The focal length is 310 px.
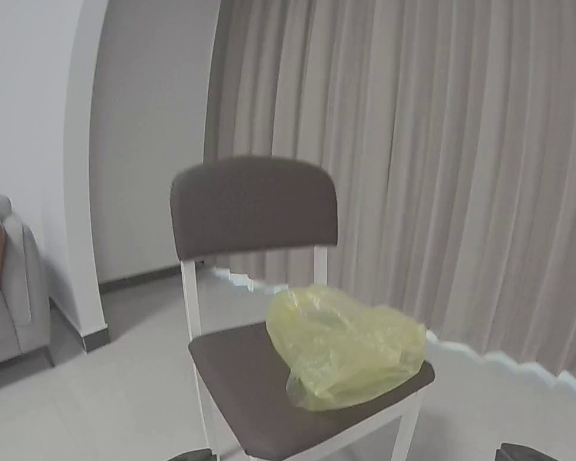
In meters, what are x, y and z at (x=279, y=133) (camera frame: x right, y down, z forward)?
(-0.065, -0.630, 2.001)

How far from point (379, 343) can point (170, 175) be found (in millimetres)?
2215

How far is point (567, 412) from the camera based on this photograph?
2.450ft

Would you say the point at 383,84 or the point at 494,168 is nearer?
the point at 494,168

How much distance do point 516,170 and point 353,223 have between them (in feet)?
2.940

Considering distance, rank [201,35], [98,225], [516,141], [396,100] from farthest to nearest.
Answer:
[201,35] > [98,225] > [396,100] > [516,141]

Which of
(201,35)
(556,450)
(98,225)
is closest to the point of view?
(556,450)

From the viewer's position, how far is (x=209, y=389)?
470mm

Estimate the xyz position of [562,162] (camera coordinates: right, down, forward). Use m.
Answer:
(1.152, -0.368, 1.006)

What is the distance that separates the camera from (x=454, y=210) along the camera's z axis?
4.510 feet

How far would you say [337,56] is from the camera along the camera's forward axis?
67.16 inches

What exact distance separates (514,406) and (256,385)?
1.109m

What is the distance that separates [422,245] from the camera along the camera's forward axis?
144.8 centimetres

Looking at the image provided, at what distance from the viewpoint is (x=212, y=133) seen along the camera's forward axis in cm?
246.6

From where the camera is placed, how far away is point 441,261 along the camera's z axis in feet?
4.658

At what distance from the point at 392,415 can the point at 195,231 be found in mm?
510

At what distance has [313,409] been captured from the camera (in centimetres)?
35.8

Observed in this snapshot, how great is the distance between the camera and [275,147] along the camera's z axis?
202.4 cm

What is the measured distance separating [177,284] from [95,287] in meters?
0.956

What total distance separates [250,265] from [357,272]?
88.0 cm

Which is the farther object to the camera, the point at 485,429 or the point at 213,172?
the point at 485,429

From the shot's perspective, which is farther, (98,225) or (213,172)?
(98,225)

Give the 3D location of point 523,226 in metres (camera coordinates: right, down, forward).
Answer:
(1.050, -0.066, 1.139)
